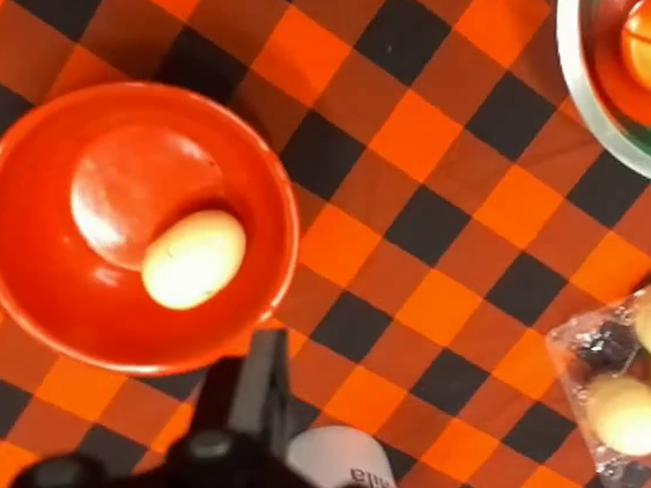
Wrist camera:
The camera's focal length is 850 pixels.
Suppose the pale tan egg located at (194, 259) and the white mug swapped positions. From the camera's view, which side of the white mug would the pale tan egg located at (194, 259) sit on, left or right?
Right.
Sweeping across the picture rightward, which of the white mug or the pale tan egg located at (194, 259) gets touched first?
The pale tan egg.
